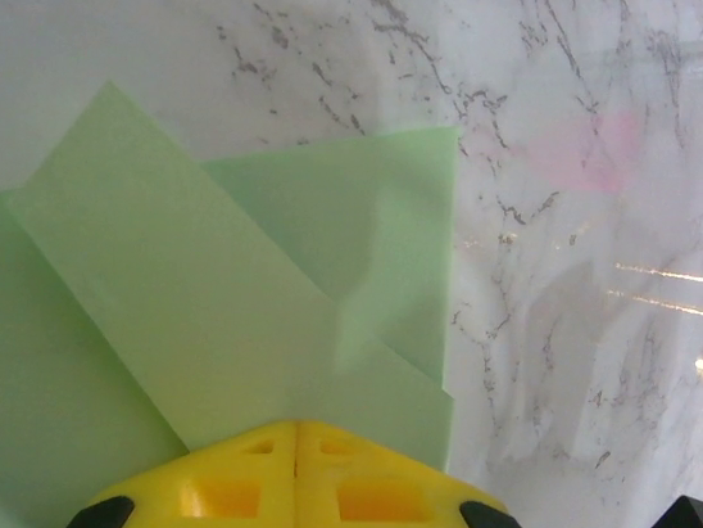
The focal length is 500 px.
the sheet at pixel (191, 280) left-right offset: left by 15mm
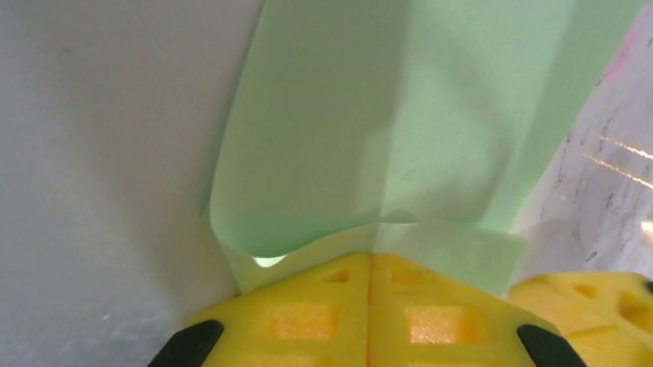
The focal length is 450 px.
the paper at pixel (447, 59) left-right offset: right by 14mm
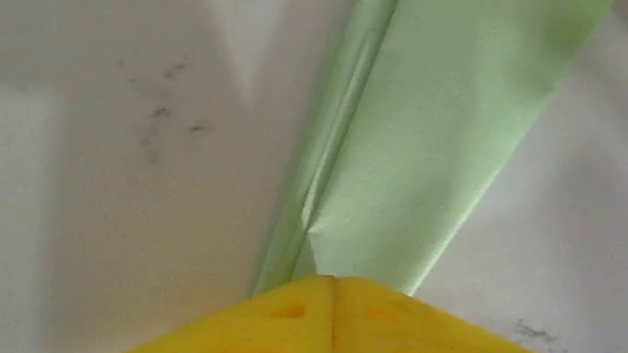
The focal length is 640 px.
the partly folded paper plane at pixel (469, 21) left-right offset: right by 22mm
